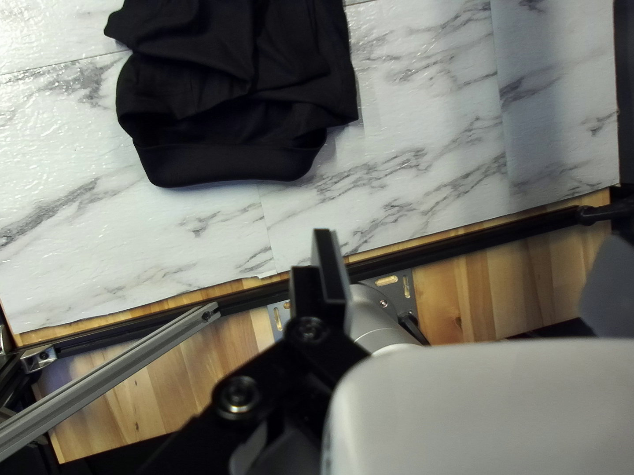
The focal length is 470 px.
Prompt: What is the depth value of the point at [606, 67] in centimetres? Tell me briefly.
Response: Seen from the camera, the point at [606, 67] lies at a depth of 60.9 centimeters.

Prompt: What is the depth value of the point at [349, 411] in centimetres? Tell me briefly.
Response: Seen from the camera, the point at [349, 411] lies at a depth of 7.0 centimeters.

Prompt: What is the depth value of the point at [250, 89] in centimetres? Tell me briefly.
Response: Seen from the camera, the point at [250, 89] lies at a depth of 47.0 centimeters.

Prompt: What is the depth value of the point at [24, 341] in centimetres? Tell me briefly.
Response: Seen from the camera, the point at [24, 341] lies at a depth of 49.6 centimeters.

